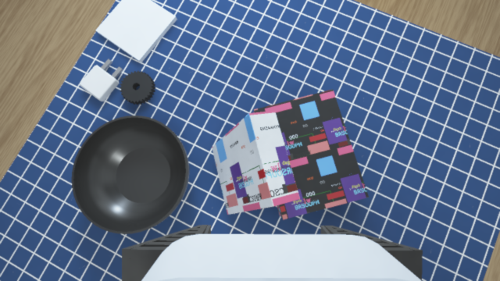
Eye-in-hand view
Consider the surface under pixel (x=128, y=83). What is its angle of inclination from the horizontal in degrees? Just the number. 1
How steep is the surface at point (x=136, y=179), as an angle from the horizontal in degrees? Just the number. 0
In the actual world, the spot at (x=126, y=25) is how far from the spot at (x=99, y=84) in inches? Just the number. 4
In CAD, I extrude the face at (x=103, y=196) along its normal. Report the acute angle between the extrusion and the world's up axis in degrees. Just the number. 38
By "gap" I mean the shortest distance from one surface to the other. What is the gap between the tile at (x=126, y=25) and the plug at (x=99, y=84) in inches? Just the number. 1
